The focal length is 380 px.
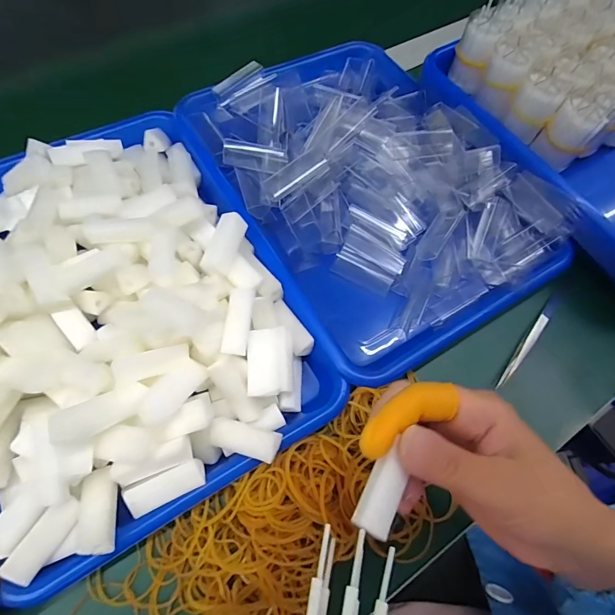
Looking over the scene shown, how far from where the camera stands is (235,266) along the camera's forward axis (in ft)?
0.942

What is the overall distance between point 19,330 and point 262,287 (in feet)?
0.534

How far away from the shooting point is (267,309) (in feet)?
0.943

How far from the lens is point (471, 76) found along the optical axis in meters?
0.390

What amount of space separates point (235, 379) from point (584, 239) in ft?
1.066

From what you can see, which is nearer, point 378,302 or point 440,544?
point 440,544

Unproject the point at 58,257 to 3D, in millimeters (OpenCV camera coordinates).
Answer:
(-176, -36, 270)

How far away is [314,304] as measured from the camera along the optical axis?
334 millimetres

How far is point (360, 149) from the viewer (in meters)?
0.349

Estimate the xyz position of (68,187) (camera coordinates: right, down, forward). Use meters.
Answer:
(-0.197, -0.099, 0.314)

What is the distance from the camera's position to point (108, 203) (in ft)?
1.023

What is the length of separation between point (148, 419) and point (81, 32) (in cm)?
65.8

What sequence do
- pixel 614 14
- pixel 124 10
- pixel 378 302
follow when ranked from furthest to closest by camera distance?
pixel 124 10 → pixel 614 14 → pixel 378 302

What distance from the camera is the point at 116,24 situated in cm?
60.7

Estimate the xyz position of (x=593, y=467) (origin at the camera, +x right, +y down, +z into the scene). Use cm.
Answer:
(37.3, 20.9, 49.7)

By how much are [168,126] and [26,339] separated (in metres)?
0.232

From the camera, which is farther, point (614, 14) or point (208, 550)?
point (614, 14)

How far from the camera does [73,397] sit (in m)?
0.230

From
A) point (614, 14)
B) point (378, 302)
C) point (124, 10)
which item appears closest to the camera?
point (378, 302)

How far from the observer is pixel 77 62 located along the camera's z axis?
23.70 inches

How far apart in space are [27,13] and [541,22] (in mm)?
659

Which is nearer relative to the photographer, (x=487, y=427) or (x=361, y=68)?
(x=487, y=427)

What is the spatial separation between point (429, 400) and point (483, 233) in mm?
200
